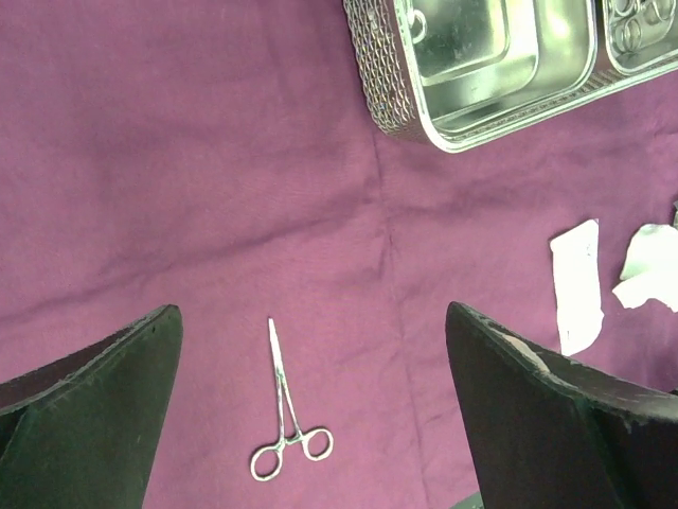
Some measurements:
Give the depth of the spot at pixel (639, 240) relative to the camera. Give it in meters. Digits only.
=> 0.469
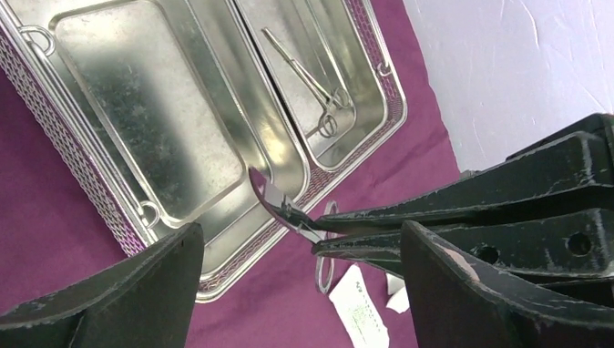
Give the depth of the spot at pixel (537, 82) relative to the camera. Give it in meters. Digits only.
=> 0.618
